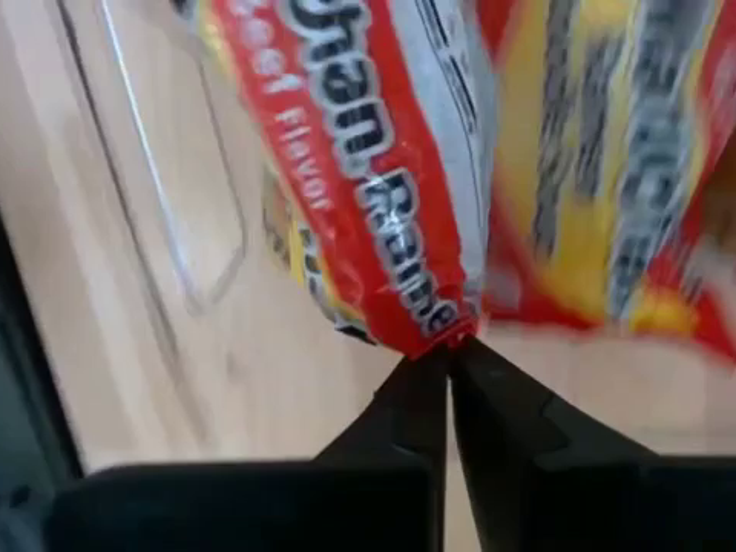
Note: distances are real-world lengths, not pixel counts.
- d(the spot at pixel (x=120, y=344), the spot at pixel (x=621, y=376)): 0.244 metres
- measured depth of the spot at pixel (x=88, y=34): 0.228 metres
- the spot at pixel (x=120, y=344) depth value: 0.273 metres
